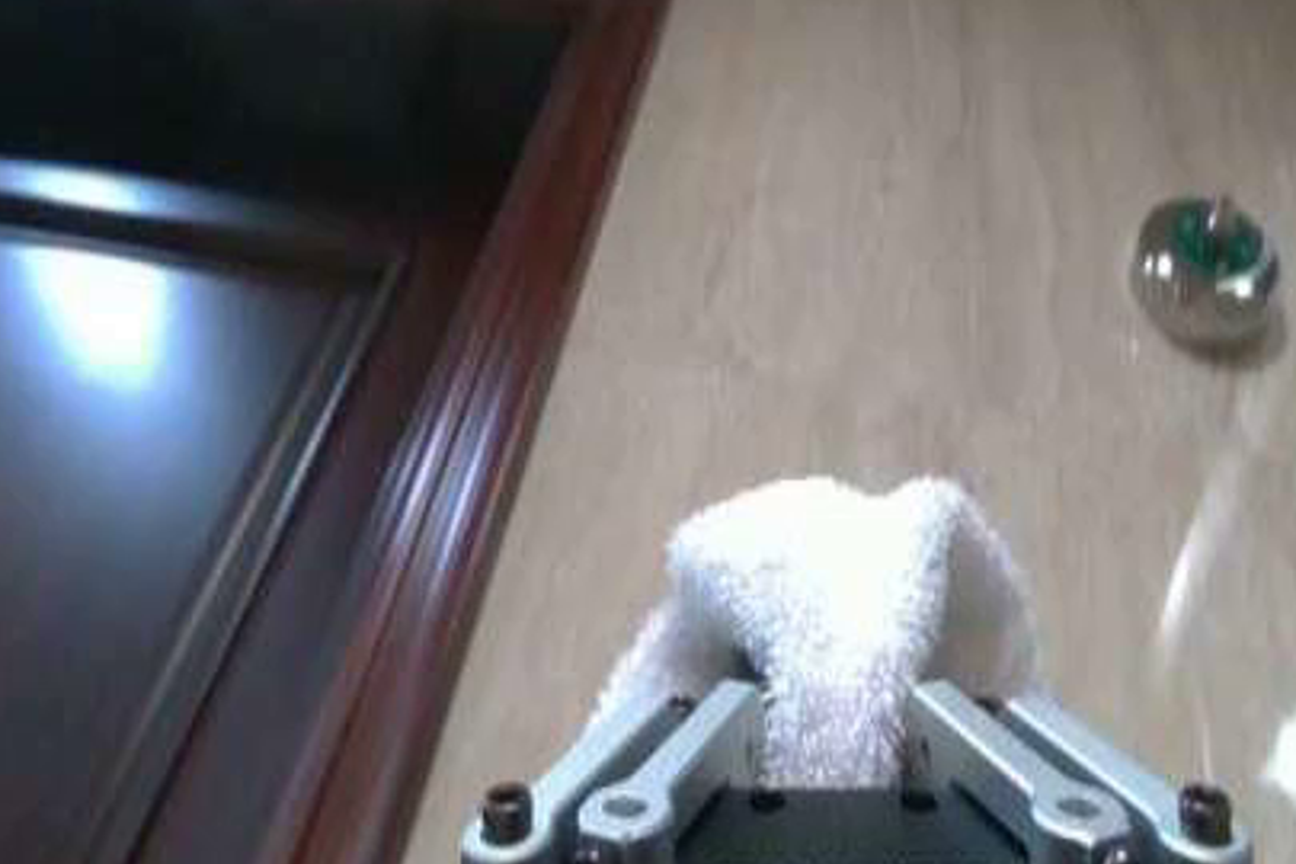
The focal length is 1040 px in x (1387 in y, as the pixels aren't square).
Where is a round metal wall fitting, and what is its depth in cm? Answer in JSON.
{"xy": [1204, 273], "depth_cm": 68.4}
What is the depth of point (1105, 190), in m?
0.764
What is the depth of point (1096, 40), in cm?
87.8
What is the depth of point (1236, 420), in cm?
63.7
